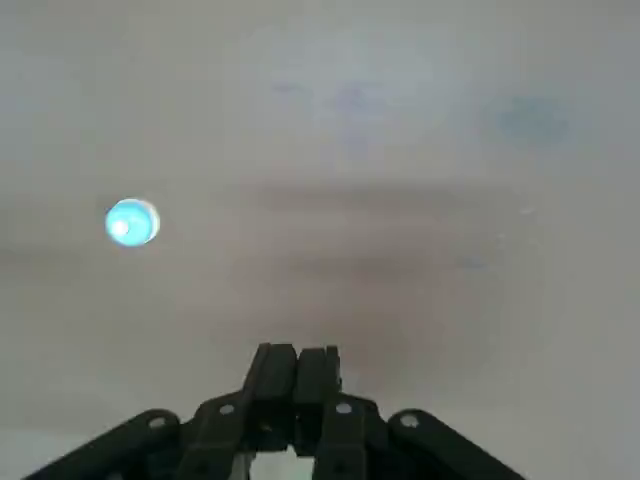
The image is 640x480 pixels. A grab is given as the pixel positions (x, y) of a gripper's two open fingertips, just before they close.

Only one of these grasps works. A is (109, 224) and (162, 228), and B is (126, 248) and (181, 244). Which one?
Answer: A

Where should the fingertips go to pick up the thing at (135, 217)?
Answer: [[131, 192], [137, 249]]

